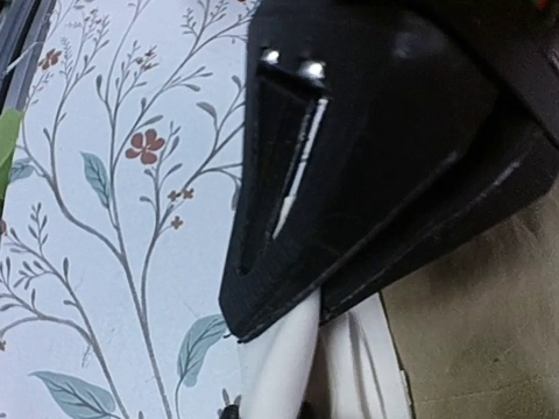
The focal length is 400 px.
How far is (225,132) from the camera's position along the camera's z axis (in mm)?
144

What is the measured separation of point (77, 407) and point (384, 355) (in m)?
0.095

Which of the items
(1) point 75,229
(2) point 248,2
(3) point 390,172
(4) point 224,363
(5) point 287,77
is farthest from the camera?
(2) point 248,2

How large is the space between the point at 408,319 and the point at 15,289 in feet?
0.438

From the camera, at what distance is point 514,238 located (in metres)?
0.109

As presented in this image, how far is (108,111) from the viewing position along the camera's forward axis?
6.04 inches

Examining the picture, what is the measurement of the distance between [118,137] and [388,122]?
0.124m

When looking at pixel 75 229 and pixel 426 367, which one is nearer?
pixel 426 367

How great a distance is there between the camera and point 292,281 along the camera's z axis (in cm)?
7.6

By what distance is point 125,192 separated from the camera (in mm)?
135

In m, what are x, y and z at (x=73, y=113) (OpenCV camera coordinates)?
(-0.090, -0.043, 0.155)

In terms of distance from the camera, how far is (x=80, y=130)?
0.150m

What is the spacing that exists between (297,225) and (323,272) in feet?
0.038

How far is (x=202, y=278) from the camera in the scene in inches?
4.75

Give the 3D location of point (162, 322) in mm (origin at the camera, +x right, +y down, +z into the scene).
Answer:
(-36, 35, 115)

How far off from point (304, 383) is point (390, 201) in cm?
4.5

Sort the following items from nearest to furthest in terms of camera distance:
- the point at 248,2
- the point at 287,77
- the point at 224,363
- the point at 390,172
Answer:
the point at 390,172 → the point at 287,77 → the point at 224,363 → the point at 248,2

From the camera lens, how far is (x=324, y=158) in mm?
61

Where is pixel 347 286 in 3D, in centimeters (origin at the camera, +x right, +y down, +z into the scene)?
(1.5, 1.7, 8.4)

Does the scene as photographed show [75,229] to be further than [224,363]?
Yes

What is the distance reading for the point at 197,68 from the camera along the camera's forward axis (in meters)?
0.160

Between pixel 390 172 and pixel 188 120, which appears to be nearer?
pixel 390 172

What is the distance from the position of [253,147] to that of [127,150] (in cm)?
7.4
